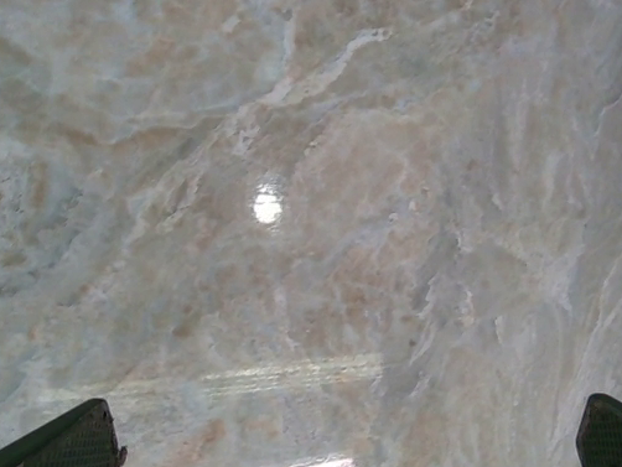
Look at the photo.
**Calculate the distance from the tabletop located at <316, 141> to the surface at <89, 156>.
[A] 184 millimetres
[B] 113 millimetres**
[B]

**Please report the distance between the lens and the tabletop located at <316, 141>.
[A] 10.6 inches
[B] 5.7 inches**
[A]

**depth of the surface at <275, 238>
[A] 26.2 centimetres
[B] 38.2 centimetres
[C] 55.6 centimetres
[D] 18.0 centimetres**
[A]

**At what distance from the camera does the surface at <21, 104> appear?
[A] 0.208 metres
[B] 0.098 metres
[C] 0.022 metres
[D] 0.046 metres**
[A]

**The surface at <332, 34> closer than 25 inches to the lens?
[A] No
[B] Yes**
[B]

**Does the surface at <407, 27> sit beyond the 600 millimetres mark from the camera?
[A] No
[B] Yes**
[A]

